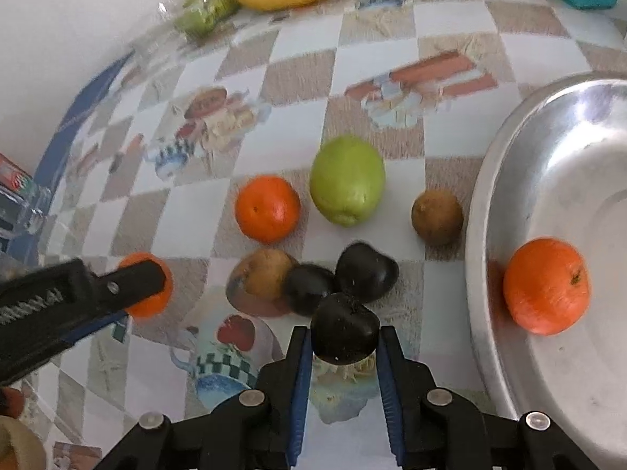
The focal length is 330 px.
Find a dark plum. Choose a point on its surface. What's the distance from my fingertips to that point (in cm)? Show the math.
Where the fingertips would meet: at (342, 342), depth ≈ 12.9 cm
Dark plum: at (344, 328), depth ≈ 11.5 cm
Ahead = object depth − fingertip depth = 11.5 − 12.9 = -1.4 cm
Right of the fingertips ≈ 0.0 cm
Down from the fingertips ≈ -0.9 cm
Total distance = √(ahead² + right² + down²) = √((-1.4)² + 0.0² + (-0.9)²) = 1.7 cm
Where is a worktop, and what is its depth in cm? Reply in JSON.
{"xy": [299, 61], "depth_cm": 24.8}
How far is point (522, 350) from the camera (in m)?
0.121
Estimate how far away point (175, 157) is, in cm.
25.9
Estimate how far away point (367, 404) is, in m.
0.143
